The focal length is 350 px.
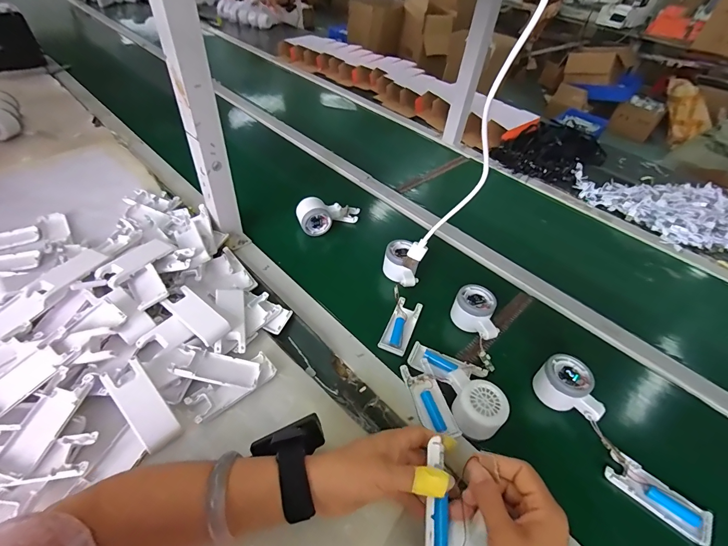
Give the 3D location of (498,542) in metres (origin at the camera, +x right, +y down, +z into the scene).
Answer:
(0.107, 0.214, 0.280)

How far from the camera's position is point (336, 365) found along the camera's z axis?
478mm

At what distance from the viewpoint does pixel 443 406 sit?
0.446 meters

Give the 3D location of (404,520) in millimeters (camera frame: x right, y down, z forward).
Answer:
(42, 252, 359)

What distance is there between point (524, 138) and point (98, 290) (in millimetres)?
1062

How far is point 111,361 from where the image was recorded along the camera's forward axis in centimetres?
42.5

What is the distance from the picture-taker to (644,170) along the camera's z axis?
1.003 m

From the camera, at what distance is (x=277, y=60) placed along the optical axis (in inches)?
55.62

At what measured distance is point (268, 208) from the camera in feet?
2.440

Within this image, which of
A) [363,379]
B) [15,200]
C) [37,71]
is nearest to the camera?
[363,379]

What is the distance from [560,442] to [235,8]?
86.57 inches

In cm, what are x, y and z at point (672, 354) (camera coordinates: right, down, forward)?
(55.8, 14.6, 63.7)

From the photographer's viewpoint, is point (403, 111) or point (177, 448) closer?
point (177, 448)

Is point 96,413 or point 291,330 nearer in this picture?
point 96,413

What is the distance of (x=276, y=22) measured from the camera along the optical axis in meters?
1.785

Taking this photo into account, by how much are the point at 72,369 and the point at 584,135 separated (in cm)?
129.2

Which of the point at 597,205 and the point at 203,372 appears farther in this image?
the point at 597,205

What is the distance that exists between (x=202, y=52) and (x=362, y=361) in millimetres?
455

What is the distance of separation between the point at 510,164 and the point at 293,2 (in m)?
1.729

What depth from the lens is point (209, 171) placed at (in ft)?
1.795

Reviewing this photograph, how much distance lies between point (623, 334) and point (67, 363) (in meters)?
0.775

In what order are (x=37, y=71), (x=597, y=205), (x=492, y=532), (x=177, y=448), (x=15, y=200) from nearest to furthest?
(x=492, y=532), (x=177, y=448), (x=15, y=200), (x=597, y=205), (x=37, y=71)

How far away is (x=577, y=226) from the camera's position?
0.788m
